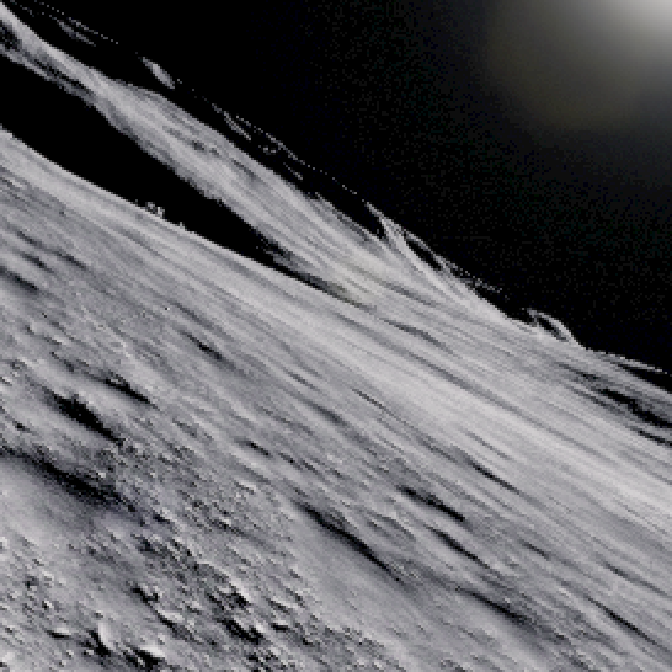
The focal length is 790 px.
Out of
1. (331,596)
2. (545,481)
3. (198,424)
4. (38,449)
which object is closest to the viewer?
(38,449)

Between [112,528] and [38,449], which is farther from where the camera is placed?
[38,449]

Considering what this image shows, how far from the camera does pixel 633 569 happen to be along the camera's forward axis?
460 inches

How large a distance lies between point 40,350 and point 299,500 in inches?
102

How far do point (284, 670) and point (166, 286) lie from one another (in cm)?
895

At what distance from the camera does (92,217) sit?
16031 millimetres

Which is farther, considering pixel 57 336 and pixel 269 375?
pixel 269 375

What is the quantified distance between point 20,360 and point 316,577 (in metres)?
2.93

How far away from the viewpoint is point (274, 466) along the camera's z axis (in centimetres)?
720

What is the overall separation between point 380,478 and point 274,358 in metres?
3.63

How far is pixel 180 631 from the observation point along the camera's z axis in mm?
3970

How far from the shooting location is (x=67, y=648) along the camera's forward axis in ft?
11.0

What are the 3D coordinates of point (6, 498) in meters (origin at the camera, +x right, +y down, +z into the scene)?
(-1.85, 0.92, 4.20)

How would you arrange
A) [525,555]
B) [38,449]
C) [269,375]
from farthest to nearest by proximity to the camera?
[269,375] → [525,555] → [38,449]

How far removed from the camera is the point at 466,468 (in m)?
12.0

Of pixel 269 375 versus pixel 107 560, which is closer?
pixel 107 560

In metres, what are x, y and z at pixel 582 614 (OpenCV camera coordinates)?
(2.48, 2.88, 8.17)

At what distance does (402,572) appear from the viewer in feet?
21.3

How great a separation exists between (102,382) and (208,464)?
125cm

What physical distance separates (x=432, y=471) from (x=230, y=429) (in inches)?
154

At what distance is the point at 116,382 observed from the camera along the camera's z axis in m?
6.94

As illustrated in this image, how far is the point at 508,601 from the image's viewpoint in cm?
728

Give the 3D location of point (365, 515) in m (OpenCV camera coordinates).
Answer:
(0.25, 1.71, 7.33)
